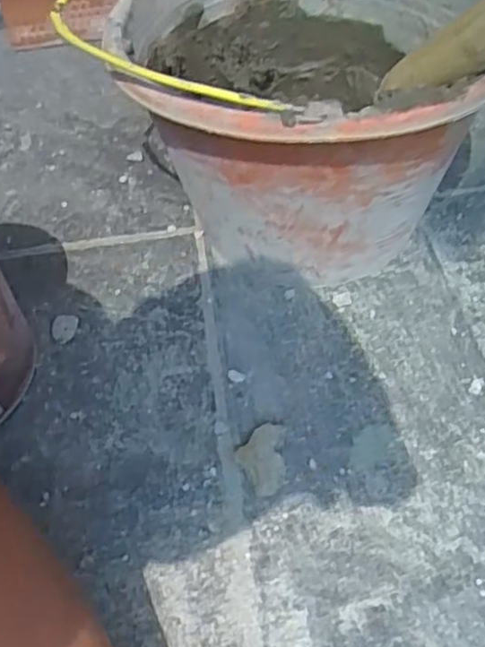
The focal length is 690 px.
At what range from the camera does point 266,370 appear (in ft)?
1.715

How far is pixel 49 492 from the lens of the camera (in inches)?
18.65

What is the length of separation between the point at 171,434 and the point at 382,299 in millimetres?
201

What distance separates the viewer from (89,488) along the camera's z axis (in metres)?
0.473

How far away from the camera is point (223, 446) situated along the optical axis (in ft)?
1.597

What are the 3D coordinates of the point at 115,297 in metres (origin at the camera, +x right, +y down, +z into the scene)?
(-0.107, -0.022, 0.574)

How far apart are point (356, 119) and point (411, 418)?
218 mm

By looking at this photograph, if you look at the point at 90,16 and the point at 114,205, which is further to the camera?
the point at 90,16

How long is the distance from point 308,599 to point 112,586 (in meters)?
0.122

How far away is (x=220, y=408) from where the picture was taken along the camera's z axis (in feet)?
1.663

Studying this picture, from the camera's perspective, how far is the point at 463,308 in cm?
54.8

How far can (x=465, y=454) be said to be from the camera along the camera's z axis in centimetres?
47.4

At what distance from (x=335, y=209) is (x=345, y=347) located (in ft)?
0.373

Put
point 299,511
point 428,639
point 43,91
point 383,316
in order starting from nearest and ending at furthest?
point 428,639, point 299,511, point 383,316, point 43,91

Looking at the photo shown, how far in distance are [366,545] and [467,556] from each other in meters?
0.062

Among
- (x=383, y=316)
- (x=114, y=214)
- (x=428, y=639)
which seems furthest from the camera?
(x=114, y=214)

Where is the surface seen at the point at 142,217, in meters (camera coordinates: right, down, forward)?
(-0.093, -0.098, 0.630)

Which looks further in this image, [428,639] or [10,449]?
[10,449]

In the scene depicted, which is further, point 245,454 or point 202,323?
point 202,323

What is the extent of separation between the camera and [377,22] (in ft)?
1.896

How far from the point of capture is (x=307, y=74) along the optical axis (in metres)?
0.620

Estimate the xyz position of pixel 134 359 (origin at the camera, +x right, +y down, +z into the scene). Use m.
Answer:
(-0.085, 0.028, 0.536)

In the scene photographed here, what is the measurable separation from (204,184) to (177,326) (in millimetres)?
122
